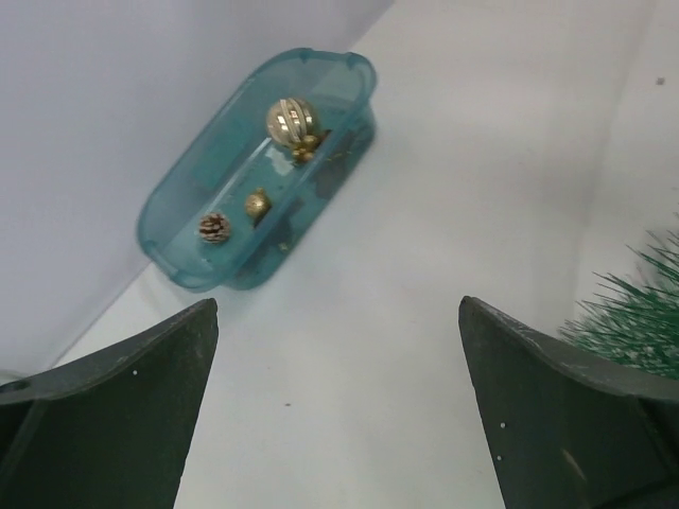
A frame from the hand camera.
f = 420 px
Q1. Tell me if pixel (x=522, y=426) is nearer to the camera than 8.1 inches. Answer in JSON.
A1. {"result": true}

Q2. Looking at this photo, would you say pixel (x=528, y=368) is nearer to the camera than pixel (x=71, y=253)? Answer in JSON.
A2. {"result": true}

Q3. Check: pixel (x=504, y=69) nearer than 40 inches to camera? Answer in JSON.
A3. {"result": true}

